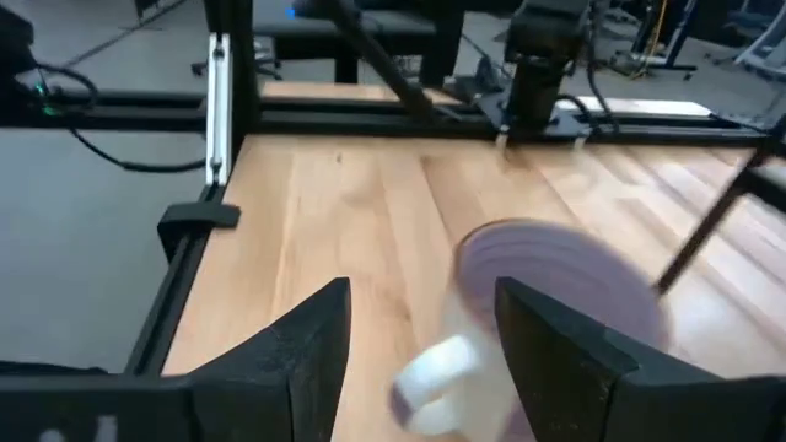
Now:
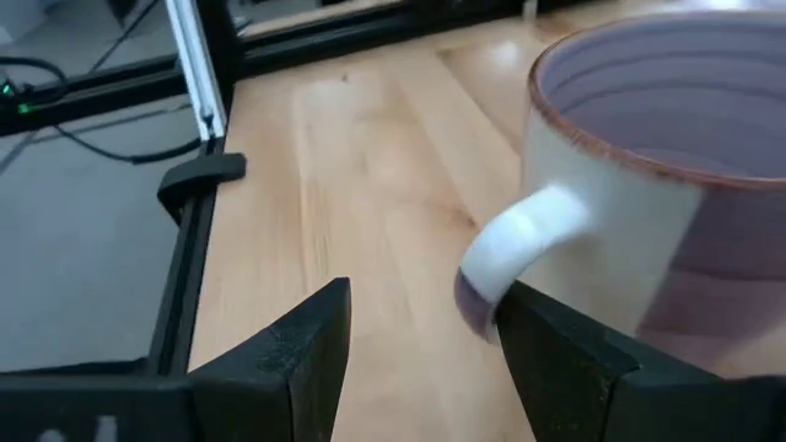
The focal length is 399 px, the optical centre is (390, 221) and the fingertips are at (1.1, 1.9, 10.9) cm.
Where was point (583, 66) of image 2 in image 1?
[509, 240]
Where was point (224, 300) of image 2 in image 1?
[197, 333]
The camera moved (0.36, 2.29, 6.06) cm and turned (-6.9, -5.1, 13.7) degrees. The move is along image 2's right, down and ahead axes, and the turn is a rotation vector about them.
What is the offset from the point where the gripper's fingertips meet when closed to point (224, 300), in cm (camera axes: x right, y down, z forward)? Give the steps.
Same point in image 1: (197, 333)
Lens distortion: small
Corrected for the turn = (197, 333) rotated by (6.9, 5.1, -13.7) degrees = (268, 315)
Parallax in x = 268 - 224 = 44 px
Pixels from centre = 268 - 390 = -122 px
Depth = (focal length * move right - pixels from centre * move ahead) / parallax = (399 * 0.36 - (-122) * 6.06) / 44 = (143.64 - (-739.32)) / 44 = 882.96 / 44 = 20.1 cm
Right of the camera = (x - centre x) * depth / focal length = (224 - 390) * 20.1 / 399 = -8.4 cm
Down from the camera = (y - centre y) * depth / focal length = (300 - 221) * 20.1 / 399 = 4.0 cm
From the fingertips = (right, down, depth) - fingertips = (-8.4, 4.0, 20.1) - (1.1, 1.9, 10.9) = (-9.5, 2.1, 9.2) cm
Is that point where the fingertips would close? no
